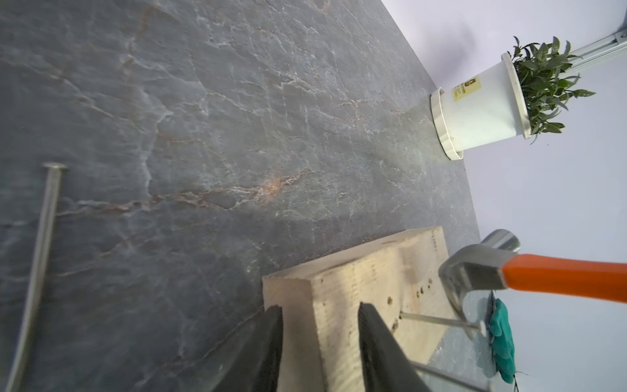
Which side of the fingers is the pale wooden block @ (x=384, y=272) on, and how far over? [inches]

1.6 inches to the right

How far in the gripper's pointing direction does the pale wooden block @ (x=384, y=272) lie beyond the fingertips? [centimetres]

3.6 centimetres

